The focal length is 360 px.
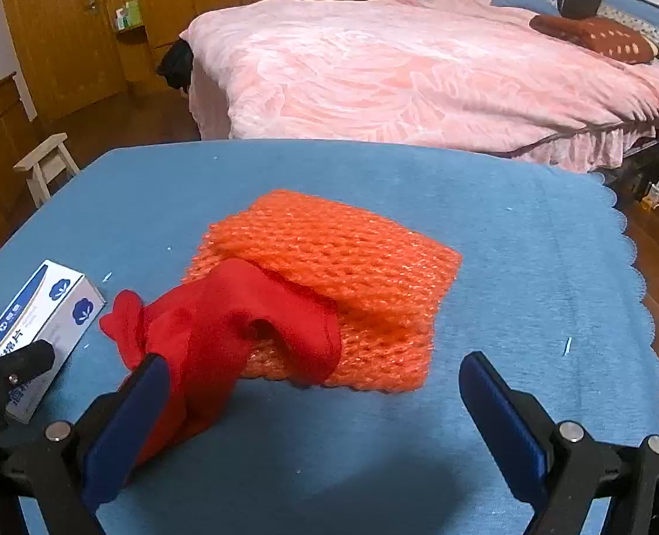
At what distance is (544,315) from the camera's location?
184 millimetres

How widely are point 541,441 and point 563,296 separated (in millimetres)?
162

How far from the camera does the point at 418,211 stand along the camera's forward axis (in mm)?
257

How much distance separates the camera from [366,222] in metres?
0.187

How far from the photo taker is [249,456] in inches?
5.65

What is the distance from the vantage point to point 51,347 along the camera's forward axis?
160 mm

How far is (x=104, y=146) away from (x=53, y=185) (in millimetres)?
472

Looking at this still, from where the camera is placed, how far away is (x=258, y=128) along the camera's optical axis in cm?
42.4

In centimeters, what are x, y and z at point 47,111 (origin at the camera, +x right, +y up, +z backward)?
(-264.2, 145.8, -235.4)

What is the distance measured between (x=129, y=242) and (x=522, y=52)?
0.842 metres

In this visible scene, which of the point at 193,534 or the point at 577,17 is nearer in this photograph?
the point at 193,534

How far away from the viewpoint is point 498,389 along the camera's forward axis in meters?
0.087

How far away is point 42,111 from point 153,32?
1426 mm

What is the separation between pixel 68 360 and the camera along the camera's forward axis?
0.582ft

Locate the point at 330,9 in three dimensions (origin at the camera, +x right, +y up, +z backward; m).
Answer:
(0.015, 1.034, -1.173)

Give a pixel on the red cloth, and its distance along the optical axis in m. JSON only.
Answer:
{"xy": [231, 336], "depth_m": 0.140}

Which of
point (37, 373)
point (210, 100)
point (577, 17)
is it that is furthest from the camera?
point (577, 17)

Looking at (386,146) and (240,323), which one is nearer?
(240,323)
